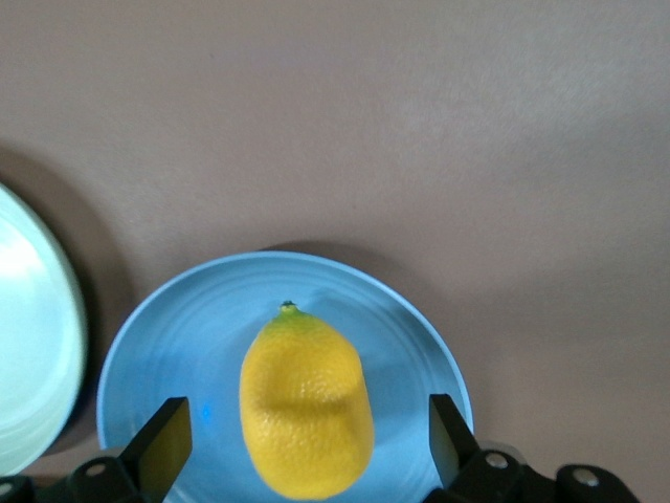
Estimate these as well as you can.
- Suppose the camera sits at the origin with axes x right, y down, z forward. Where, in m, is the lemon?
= (-0.012, 0.062, 0.165)
